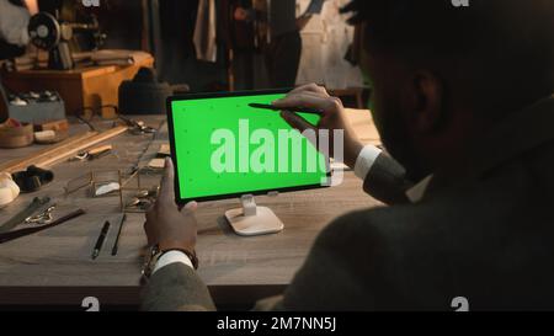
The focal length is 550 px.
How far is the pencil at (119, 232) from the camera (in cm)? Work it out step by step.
Edge pixels: (124, 213), (113, 256)
Actual size across the view ≈ 8.8 cm
Apparent size = √((124 − 113)² + (256 − 213)²) = 44 px
Distance = focal length × actual size ÷ apparent size = 550 × 8.8 ÷ 44 = 110.0 cm
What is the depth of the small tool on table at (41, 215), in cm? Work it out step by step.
Edge pixels: (25, 223), (56, 205)
Actual size across the view ≈ 7.7 cm
Apparent size = √((56 − 25)² + (223 − 205)²) = 36 px
Distance = focal length × actual size ÷ apparent size = 550 × 7.7 ÷ 36 = 117.6 cm
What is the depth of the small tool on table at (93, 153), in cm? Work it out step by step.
Edge pixels: (69, 160), (112, 146)
Actual size across the view ≈ 13.6 cm
Apparent size = √((112 − 69)² + (160 − 146)²) = 45 px
Distance = focal length × actual size ÷ apparent size = 550 × 13.6 ÷ 45 = 166.2 cm
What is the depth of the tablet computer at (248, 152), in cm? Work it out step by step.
Edge pixels: (170, 155), (324, 155)
Actual size across the view ≈ 31.4 cm
Apparent size = 324 − 170 = 154 px
Distance = focal length × actual size ÷ apparent size = 550 × 31.4 ÷ 154 = 112.1 cm
